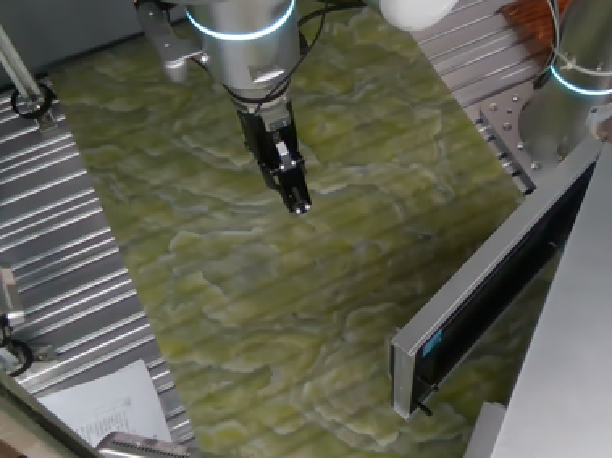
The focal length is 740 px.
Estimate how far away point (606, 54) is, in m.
1.013
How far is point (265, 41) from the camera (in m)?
0.697
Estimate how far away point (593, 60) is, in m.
1.027
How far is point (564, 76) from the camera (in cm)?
108.2
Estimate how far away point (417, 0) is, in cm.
62.6
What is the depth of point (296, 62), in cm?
75.4
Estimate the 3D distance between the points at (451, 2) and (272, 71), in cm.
19.0
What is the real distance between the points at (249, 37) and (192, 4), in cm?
5.6
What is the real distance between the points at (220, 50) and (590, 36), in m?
0.525
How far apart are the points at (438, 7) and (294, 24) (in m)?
0.155
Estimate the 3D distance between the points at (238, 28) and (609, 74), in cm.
58.1
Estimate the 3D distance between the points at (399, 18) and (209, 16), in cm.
17.1
